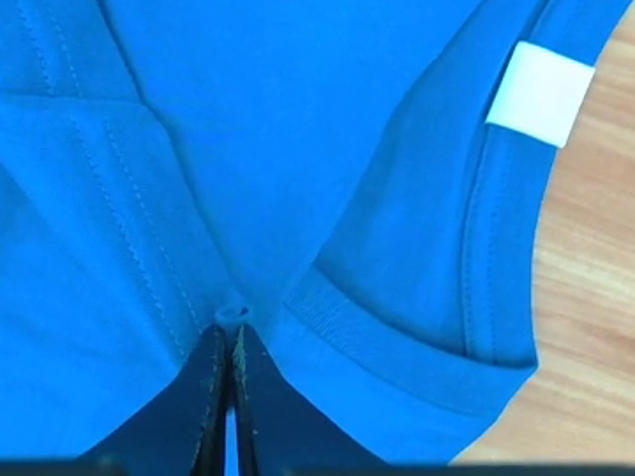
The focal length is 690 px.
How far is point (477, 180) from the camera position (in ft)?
0.695

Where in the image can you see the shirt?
[231, 311]

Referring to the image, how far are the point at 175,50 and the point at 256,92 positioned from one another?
25 mm

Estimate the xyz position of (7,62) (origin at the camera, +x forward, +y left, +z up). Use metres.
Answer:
(0.167, 0.079, 0.045)

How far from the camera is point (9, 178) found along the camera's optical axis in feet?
0.597

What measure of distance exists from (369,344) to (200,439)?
0.430 ft

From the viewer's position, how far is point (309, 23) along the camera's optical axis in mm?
190

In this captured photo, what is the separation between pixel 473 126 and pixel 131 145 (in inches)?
3.94

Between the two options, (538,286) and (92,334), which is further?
(538,286)

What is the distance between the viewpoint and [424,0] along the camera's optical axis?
0.639ft

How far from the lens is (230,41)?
0.615 feet

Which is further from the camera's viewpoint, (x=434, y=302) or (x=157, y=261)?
(x=434, y=302)

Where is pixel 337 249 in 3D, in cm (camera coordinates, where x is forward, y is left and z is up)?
(20.4, -0.6, -0.3)

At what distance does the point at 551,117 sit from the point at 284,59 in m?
0.082

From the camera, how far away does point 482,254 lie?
0.712 feet

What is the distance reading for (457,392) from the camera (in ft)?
0.721

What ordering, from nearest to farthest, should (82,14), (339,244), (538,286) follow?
1. (82,14)
2. (339,244)
3. (538,286)

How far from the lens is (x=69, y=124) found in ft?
0.557
